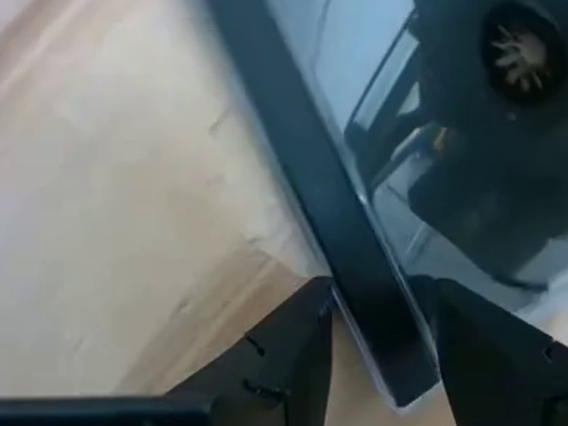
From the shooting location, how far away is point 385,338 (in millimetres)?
109

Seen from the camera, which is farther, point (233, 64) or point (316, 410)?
point (233, 64)

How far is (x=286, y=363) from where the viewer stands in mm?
67

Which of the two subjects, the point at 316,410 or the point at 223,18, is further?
the point at 223,18

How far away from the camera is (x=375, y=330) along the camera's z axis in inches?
4.25

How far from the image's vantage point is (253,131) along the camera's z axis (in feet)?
0.345

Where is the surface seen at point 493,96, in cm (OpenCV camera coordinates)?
(5.2, -2.9, 11.3)

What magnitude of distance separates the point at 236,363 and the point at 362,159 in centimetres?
5.7

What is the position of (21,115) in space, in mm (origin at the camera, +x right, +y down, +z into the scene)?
(-50, -19, 98)

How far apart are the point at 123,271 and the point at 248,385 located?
4.9 cm

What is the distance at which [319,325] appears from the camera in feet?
0.268

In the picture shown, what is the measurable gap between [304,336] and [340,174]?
4.3 centimetres

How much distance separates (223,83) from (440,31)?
5.3cm

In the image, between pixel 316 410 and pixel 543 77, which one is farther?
pixel 543 77

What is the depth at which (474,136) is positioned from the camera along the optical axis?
11.2 centimetres

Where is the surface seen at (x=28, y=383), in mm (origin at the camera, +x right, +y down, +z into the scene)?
(-48, 33, 97)

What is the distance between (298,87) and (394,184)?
31 mm

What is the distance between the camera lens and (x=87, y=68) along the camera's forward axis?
10.0 centimetres

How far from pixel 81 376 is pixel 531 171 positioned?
11.3cm

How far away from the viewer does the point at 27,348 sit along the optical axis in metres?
0.097

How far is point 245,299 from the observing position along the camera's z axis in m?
0.105
